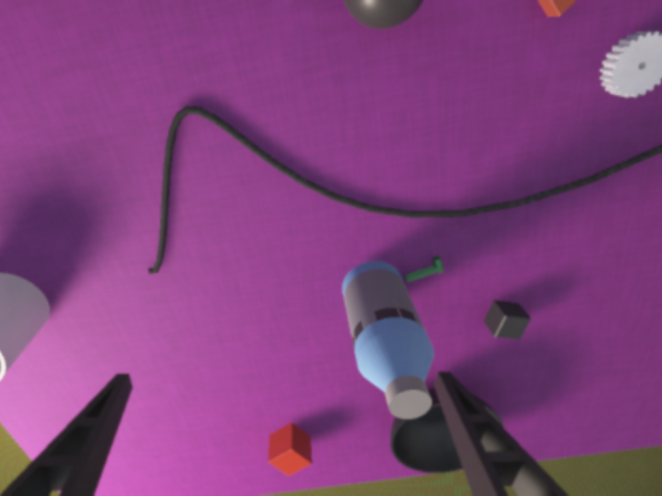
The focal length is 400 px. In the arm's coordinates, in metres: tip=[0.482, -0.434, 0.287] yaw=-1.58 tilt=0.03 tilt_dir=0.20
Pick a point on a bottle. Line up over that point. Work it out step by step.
Bottle: pixel (389, 336)
Going straight down, the gripper lands at: (286, 162)
Offset right in the picture ≈ 0.079 m
Offset up in the picture ≈ -0.102 m
Picture right, in the arm's axes = (cos(yaw), sin(yaw)) = (cos(-1.58), sin(-1.58)) = (-0.009, -1.000)
Picture up, in the arm's axes = (-sin(yaw), cos(yaw)) = (1.000, -0.009)
Move = offset right × picture right + offset up × picture up = 0.079 × (-0.009, -1.000) + (-0.102) × (1.000, -0.009) = (-0.103, -0.078) m
New position = tip + move = (0.482, -0.434) + (-0.103, -0.078) = (0.379, -0.512) m
Distance to move = √((-0.103)² + (-0.078)²) = 0.129 m
Already lined up (within 0.02 m)? 0.129 ≥ 0.02, so no
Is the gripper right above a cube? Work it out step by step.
Cube: pixel (506, 320)
Going straight down, the gripper lands at: (286, 162)
Offset right in the picture ≈ 0.219 m
Offset up in the picture ≈ -0.149 m
Picture right, in the arm's axes = (cos(yaw), sin(yaw)) = (cos(-1.58), sin(-1.58)) = (-0.009, -1.000)
Picture up, in the arm's axes = (-sin(yaw), cos(yaw)) = (1.000, -0.009)
Move = offset right × picture right + offset up × picture up = 0.219 × (-0.009, -1.000) + (-0.149) × (1.000, -0.009) = (-0.151, -0.218) m
New position = tip + move = (0.482, -0.434) + (-0.151, -0.218) = (0.331, -0.652) m
Distance to move = √((-0.151)² + (-0.218)²) = 0.265 m
Lined up (within 0.02 m)? 0.265 ≥ 0.02, so no
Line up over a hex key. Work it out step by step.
Hex key: pixel (426, 270)
Going straight down, the gripper lands at: (286, 162)
Offset right in the picture ≈ 0.138 m
Offset up in the picture ≈ -0.105 m
Picture right, in the arm's axes = (cos(yaw), sin(yaw)) = (cos(-1.58), sin(-1.58)) = (-0.009, -1.000)
Picture up, in the arm's axes = (-sin(yaw), cos(yaw)) = (1.000, -0.009)
Move = offset right × picture right + offset up × picture up = 0.138 × (-0.009, -1.000) + (-0.105) × (1.000, -0.009) = (-0.106, -0.137) m
New position = tip + move = (0.482, -0.434) + (-0.106, -0.137) = (0.376, -0.571) m
Distance to move = √((-0.106)² + (-0.137)²) = 0.173 m
Already lined up (within 0.02 m)? 0.173 ≥ 0.02, so no
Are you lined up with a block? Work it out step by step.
Block: pixel (290, 449)
Going straight down, the gripper lands at: (286, 162)
Offset right in the picture ≈ 0.007 m
Offset up in the picture ≈ -0.339 m
Picture right, in the arm's axes = (cos(yaw), sin(yaw)) = (cos(-1.58), sin(-1.58)) = (-0.009, -1.000)
Picture up, in the arm's axes = (-sin(yaw), cos(yaw)) = (1.000, -0.009)
Move = offset right × picture right + offset up × picture up = 0.007 × (-0.009, -1.000) + (-0.339) × (1.000, -0.009) = (-0.339, -0.004) m
New position = tip + move = (0.482, -0.434) + (-0.339, -0.004) = (0.143, -0.438) m
Distance to move = √((-0.339)² + (-0.004)²) = 0.339 m
Lined up (within 0.02 m)? 0.339 ≥ 0.02, so no
